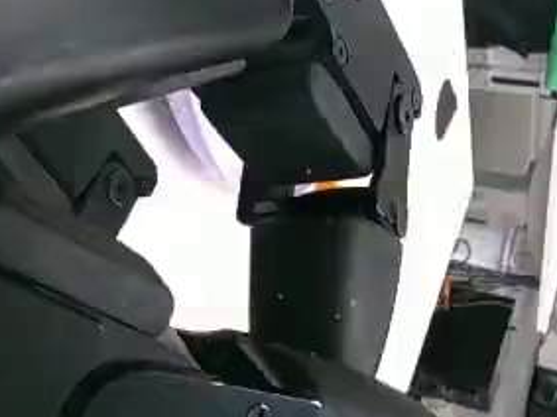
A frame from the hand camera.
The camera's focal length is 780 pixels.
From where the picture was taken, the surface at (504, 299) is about 2.9m away.
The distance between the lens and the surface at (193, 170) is 0.3m.
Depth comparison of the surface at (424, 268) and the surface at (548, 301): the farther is the surface at (548, 301).
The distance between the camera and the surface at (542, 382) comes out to 5.3m.
